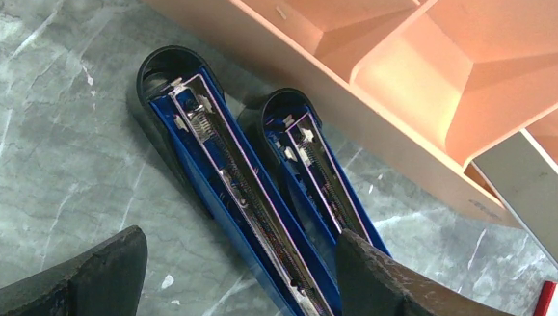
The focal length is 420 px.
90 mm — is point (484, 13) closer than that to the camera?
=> no
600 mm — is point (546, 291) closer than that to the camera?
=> yes
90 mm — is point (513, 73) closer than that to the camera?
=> no
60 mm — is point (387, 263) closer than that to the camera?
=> no
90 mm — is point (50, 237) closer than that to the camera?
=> no
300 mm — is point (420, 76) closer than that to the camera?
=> yes
